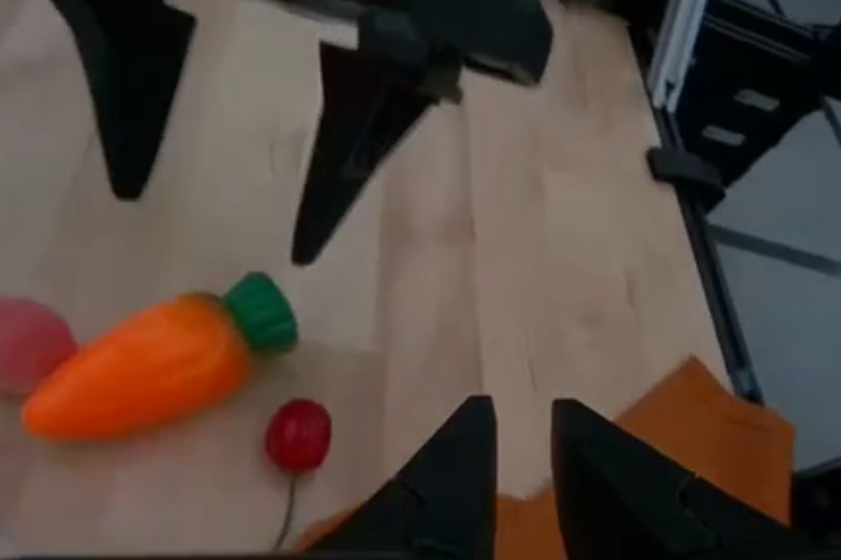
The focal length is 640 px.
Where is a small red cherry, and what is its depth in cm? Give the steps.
Location: (297, 434)
Edge pixels: (297, 400), (297, 473)
Apparent span = 473 - 400 = 73 px
Physical span ≈ 2.7 cm
Depth = focal length * physical span / apparent span = 640 * 2.7 / 73 = 23.7 cm
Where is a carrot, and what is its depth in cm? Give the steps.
Location: (167, 367)
Edge pixels: (137, 315), (177, 416)
Apparent span = sqrt((177 - 137)^2 + (416 - 315)^2) = 109 px
Physical span ≈ 3.7 cm
Depth = focal length * physical span / apparent span = 640 * 3.7 / 109 = 21.7 cm
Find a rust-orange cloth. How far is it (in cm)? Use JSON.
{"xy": [715, 434], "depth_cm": 32.1}
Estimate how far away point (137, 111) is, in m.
0.223
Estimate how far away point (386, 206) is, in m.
0.329
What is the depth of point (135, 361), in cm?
20.9
